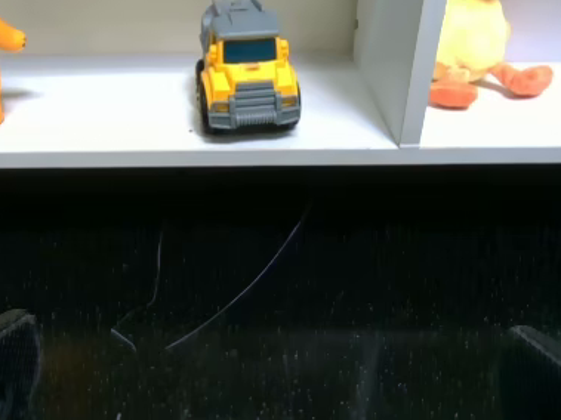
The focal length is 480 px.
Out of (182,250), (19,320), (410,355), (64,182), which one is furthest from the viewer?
(64,182)

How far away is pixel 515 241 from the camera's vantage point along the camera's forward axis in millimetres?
375

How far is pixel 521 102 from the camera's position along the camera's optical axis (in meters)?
0.346

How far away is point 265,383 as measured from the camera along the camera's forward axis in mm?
264

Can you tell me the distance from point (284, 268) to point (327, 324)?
59mm

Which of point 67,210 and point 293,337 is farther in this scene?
point 67,210

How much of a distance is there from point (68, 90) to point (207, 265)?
7.11 inches

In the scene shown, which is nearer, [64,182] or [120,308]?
[120,308]

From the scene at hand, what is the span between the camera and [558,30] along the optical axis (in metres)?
0.432

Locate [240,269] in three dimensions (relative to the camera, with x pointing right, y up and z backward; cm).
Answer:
(-2.9, -4.3, -34.2)

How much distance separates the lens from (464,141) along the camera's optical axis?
0.302 meters

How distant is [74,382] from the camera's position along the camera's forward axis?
0.260 meters

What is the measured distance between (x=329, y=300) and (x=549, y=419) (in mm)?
235

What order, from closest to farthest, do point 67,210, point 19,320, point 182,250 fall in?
point 19,320 → point 182,250 → point 67,210

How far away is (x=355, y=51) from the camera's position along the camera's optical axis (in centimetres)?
41.6

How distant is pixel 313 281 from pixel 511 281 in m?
0.134

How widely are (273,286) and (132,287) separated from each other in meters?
0.096

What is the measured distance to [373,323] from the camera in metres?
0.303

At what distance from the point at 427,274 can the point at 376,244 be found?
0.043m

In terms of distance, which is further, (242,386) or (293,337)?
(293,337)

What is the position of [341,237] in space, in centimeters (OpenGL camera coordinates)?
(4.6, -2.1, -37.5)

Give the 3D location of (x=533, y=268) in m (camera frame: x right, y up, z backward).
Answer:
(0.176, -0.041, -0.349)

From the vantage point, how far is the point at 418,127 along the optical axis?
0.294 meters
